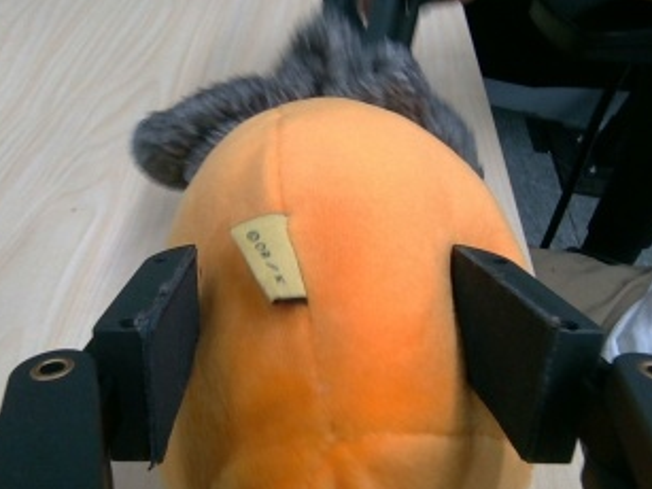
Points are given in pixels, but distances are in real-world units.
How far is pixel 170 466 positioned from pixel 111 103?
26.5cm

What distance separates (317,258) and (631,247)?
53.5cm

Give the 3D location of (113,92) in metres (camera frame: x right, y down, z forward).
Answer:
(-0.143, -0.102, 0.297)

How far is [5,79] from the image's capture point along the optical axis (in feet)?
0.956

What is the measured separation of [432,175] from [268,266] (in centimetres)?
4.4

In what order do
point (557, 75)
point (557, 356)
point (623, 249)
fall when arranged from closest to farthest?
point (557, 356), point (623, 249), point (557, 75)

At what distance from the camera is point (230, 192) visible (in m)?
0.100

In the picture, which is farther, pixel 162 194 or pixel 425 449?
pixel 162 194

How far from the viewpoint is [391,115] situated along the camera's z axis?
12.0 centimetres

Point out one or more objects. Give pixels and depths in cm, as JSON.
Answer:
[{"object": "small yellowish tag", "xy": [266, 254], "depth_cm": 8.6}]

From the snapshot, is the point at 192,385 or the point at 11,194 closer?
the point at 192,385

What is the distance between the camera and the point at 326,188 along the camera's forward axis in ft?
0.306

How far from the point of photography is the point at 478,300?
0.087 metres

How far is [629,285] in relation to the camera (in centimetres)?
36.5

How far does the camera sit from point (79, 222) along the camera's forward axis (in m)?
0.224

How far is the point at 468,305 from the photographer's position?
0.296 ft

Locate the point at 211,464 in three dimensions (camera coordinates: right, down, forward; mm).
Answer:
(-21, 41, 83)

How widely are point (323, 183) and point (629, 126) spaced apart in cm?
45.8
